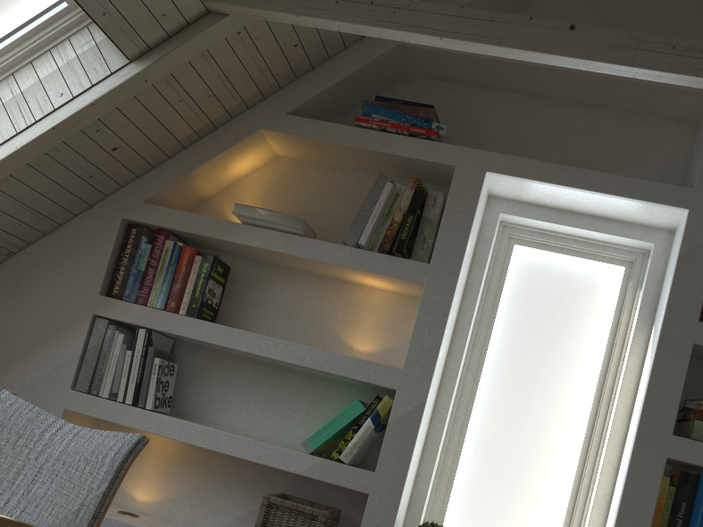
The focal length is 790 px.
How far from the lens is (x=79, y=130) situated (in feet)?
7.71

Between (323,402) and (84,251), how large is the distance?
36.8 inches

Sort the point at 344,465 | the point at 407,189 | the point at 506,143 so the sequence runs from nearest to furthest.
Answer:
the point at 344,465, the point at 407,189, the point at 506,143

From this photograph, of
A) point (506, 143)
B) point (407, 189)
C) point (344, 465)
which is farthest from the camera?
point (506, 143)

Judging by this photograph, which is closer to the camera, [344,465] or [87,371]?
[344,465]

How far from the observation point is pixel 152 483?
261cm

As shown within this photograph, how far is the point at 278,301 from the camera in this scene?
106 inches

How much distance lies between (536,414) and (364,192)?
95 centimetres

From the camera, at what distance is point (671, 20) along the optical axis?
8.78 feet

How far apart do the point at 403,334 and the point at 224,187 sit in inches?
32.8

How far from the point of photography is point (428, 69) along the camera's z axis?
2.73 m

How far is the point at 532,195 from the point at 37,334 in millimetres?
1670

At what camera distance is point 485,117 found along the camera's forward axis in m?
2.72

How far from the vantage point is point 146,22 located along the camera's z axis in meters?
2.13

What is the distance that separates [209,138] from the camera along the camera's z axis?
8.78 ft

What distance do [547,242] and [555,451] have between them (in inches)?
27.5

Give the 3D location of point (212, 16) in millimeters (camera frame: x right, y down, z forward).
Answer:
(-367, -645, 2209)

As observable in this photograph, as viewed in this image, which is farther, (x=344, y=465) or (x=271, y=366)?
(x=271, y=366)

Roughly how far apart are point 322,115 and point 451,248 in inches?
27.6

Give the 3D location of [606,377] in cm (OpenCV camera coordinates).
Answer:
(83, 36, 249)

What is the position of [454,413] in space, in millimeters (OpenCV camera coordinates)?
(338, 490, 2538)

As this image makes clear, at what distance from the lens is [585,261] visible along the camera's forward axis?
8.78ft

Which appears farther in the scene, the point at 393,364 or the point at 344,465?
the point at 393,364
